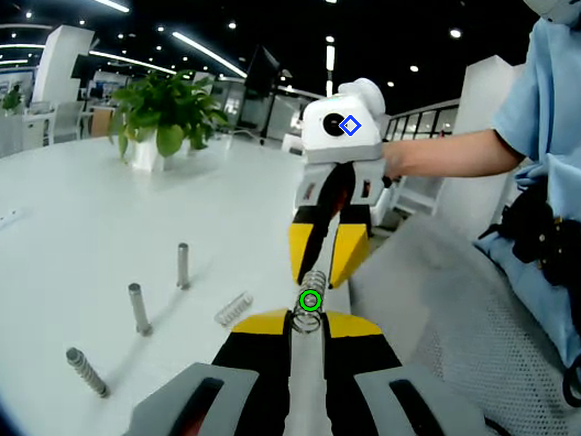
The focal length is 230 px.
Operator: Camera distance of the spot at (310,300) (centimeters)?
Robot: 12.3
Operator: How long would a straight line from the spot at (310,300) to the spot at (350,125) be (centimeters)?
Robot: 15.4
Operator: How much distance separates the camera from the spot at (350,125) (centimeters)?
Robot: 19.5
